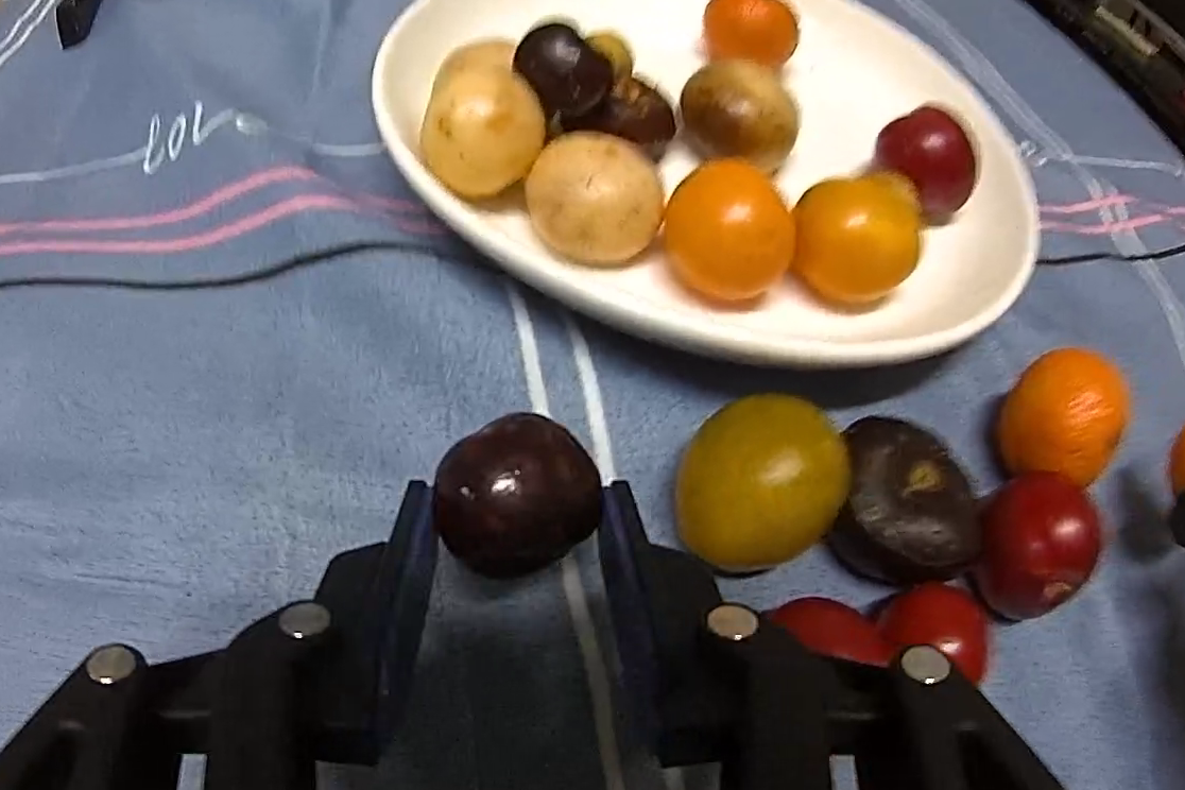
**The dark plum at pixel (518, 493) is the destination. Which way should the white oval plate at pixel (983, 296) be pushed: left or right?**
Left

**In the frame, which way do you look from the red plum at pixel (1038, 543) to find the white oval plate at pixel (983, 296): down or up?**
Up

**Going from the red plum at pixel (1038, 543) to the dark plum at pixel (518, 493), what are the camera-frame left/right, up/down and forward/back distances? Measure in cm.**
12 cm left, 2 cm up, 0 cm back

